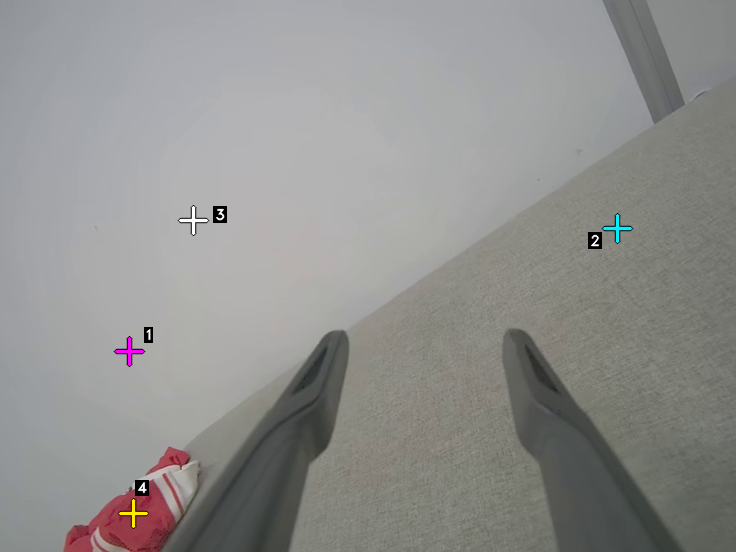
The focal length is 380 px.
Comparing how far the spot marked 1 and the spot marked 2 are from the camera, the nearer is the spot marked 2.
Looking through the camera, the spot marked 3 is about 0.631 m away.
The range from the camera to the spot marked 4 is 0.437 m.
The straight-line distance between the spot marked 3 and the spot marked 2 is 0.591 m.
